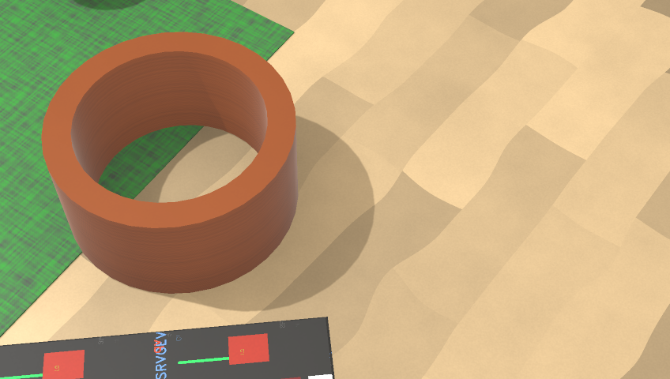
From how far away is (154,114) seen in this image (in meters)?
0.42

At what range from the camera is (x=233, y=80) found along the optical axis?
1.308ft

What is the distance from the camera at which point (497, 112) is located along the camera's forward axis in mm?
442

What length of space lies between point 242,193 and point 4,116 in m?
0.15

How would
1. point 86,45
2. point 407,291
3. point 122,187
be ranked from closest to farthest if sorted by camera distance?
point 407,291
point 122,187
point 86,45

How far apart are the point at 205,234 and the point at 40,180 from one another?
10.3 cm

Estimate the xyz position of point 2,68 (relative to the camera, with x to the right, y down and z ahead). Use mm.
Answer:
(-157, -57, 453)

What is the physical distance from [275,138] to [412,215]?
7.5 cm

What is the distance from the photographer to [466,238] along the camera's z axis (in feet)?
1.32

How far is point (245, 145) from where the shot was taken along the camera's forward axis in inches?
16.88

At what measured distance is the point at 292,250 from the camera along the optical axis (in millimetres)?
397

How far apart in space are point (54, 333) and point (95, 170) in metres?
0.07

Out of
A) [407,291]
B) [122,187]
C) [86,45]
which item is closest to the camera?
[407,291]

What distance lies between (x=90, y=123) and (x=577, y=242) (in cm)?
20.8

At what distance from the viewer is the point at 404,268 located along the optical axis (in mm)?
393

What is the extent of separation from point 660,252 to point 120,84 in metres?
0.23

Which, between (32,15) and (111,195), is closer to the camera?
(111,195)

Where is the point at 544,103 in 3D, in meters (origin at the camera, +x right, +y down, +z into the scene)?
(0.098, -0.040, 0.446)

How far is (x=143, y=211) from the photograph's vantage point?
34.9 cm

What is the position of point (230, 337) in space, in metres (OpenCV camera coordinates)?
(-0.034, 0.048, 0.308)

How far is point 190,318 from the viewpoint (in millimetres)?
378

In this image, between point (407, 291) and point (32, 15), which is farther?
point (32, 15)
